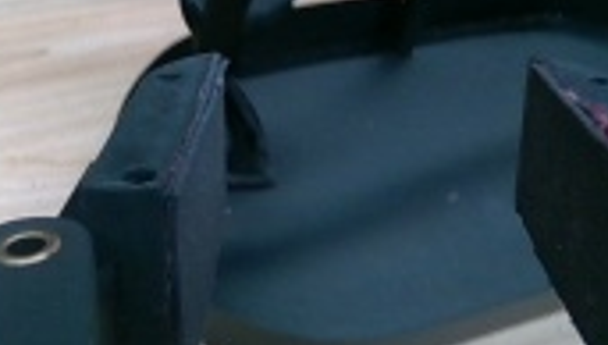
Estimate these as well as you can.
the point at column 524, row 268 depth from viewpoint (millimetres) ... 308
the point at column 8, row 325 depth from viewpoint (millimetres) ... 61
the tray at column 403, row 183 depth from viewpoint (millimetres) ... 324
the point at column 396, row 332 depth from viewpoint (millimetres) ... 253
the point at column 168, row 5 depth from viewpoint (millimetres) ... 371
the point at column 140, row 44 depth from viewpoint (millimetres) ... 353
